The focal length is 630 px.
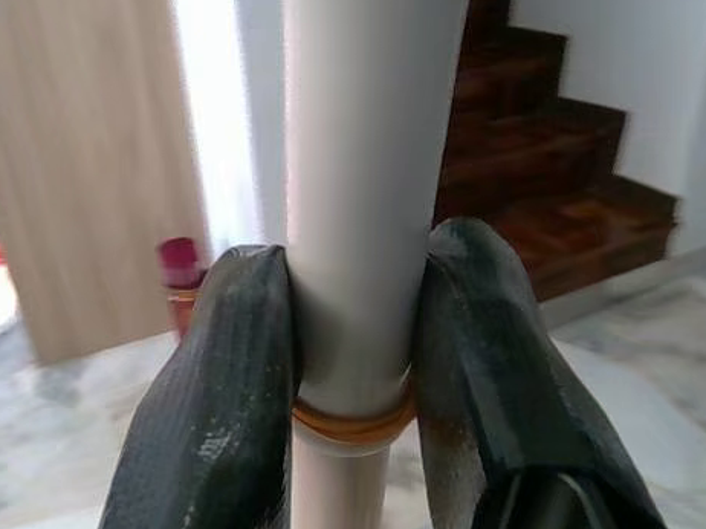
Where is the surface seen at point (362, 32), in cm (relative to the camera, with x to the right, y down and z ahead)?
(0.1, -2.4, 6.4)

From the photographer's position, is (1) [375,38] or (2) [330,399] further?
(2) [330,399]

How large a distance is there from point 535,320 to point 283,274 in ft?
0.109

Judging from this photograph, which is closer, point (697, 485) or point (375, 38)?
point (375, 38)

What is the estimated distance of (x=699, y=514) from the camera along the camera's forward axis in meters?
0.986

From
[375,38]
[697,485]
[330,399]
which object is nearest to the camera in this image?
[375,38]

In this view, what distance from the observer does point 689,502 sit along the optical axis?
1002mm

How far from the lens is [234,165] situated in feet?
3.252

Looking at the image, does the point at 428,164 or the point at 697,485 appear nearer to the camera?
the point at 428,164

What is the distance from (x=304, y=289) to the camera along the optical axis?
0.278ft

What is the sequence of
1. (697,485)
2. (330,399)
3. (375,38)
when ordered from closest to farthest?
(375,38), (330,399), (697,485)

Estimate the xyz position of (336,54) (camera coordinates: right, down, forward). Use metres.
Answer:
(-0.002, -0.023, 0.066)

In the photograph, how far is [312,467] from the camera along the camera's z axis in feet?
0.350

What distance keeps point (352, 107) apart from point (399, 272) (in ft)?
0.075

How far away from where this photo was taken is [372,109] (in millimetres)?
69

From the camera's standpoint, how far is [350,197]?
0.248 feet

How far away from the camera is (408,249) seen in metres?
0.080

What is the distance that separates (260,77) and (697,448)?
92.6 centimetres

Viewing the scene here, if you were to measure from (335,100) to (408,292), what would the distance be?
0.028m

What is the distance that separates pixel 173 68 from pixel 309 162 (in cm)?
120.8

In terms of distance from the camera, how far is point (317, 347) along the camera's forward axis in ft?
0.292

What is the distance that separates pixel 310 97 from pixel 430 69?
0.014 m

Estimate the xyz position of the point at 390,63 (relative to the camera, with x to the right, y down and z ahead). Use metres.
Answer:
(0.004, -0.022, 0.067)
